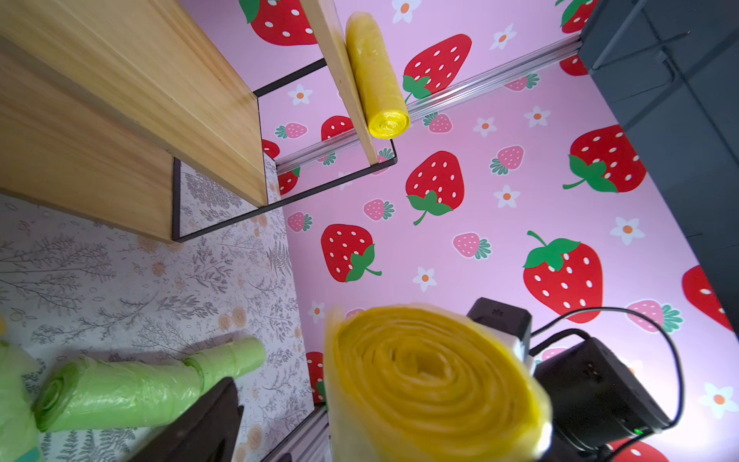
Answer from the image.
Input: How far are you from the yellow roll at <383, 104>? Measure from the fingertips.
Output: 26.8 cm
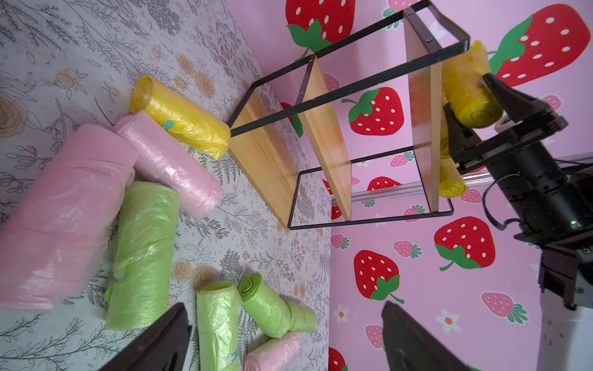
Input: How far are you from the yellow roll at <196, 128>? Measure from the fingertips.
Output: 27.2 cm
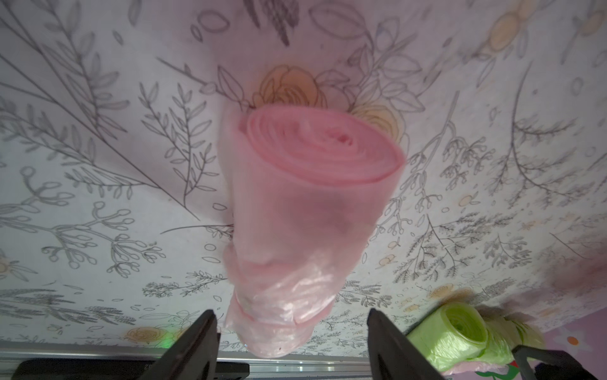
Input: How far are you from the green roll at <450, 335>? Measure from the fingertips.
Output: 24.7 cm
